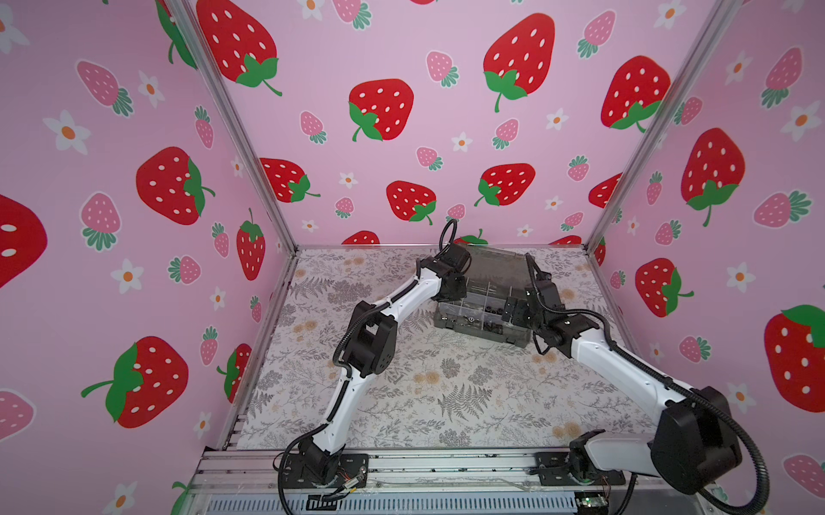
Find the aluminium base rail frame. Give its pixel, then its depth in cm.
(445, 482), 74.4 cm
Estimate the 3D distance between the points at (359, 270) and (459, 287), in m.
0.438
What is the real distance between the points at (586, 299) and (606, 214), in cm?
32.8
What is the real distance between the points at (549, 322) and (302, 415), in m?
0.676
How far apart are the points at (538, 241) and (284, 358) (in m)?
1.021
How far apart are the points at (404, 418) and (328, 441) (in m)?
0.244
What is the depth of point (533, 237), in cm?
124.4
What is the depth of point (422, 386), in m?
0.891
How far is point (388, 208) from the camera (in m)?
1.137
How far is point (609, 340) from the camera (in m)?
0.549
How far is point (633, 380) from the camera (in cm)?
48.5
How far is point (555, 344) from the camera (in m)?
0.616
